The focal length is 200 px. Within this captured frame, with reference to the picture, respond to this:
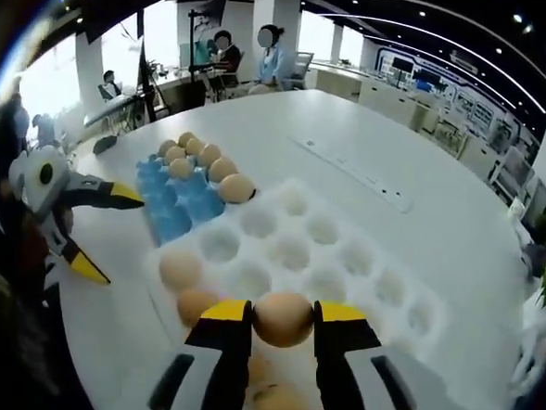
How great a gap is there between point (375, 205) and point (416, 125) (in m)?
2.741

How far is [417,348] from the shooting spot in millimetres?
114

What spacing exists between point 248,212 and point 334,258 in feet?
0.363

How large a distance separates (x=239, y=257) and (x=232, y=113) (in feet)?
1.753

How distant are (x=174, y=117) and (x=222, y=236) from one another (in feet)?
1.957

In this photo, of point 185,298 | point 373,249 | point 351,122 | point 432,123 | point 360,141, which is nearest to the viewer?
point 185,298

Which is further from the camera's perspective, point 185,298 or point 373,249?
point 373,249

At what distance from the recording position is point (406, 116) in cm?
178.9

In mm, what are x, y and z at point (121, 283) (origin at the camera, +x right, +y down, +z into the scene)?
(-196, 98, 180)

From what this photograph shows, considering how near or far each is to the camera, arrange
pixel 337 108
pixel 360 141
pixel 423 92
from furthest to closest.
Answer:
pixel 423 92, pixel 337 108, pixel 360 141

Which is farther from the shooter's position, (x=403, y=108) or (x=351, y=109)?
(x=403, y=108)

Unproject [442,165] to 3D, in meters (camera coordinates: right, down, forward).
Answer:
(0.549, -0.135, 0.448)

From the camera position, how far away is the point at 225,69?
194.0 centimetres

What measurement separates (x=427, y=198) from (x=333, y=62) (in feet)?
21.488

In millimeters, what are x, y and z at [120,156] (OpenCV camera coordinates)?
(-423, -137, 405)

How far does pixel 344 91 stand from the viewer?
2771 mm

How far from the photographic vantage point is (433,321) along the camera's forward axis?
5.18 inches

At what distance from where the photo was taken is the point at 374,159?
0.412 metres

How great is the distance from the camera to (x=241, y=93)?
79.94 inches

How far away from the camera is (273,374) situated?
109 mm

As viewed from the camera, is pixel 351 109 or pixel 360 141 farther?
pixel 351 109

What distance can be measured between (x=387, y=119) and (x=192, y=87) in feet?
6.610

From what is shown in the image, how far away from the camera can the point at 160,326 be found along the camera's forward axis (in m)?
0.153
